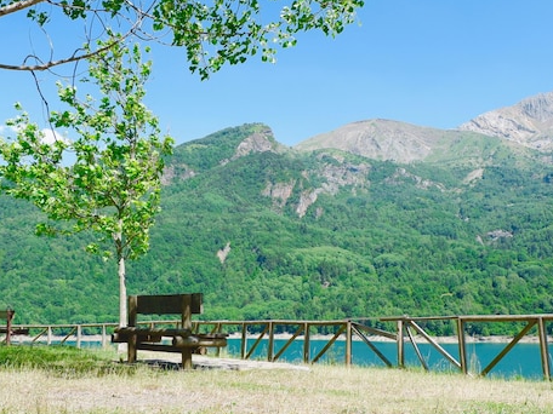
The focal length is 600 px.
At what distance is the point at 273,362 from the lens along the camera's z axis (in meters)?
15.3

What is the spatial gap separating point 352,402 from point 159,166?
43.5 ft

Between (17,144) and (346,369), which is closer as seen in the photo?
(346,369)

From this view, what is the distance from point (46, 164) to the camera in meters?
18.3

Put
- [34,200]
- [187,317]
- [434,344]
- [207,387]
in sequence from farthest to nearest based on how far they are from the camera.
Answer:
[34,200] > [434,344] > [187,317] > [207,387]

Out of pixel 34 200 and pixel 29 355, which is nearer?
pixel 29 355

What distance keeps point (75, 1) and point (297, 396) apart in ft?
26.4

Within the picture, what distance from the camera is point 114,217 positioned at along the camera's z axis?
1917 cm

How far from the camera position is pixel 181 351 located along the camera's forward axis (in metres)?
11.5

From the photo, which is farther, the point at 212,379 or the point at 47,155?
the point at 47,155

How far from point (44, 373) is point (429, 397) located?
5905 mm

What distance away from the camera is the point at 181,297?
11606 mm

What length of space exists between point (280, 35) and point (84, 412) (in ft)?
26.6

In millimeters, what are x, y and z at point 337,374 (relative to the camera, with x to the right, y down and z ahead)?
(1186, 3263, 11713)

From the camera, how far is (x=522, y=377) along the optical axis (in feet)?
40.0

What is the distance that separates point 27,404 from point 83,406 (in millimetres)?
572

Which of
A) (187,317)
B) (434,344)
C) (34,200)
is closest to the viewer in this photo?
(187,317)

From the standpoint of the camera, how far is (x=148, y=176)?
62.8 feet

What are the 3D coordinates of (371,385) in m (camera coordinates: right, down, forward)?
(1.57, 2.96, 10.01)

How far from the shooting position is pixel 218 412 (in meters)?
6.36

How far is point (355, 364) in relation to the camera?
15.5 meters

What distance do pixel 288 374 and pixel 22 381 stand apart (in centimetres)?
497

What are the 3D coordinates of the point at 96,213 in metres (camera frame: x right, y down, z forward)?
(-5.83, 0.22, 19.31)
